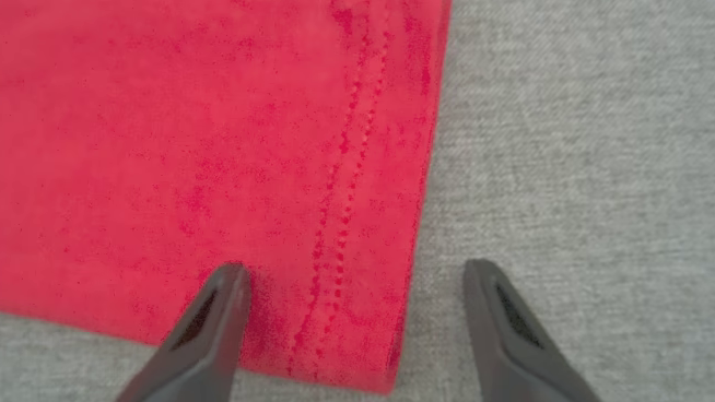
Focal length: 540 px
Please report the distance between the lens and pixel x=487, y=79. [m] 0.117 m, roughly.
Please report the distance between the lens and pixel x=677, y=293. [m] 0.102 m, roughly.
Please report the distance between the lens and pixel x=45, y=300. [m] 0.109 m, roughly.
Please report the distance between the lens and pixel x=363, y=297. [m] 0.104 m, roughly.
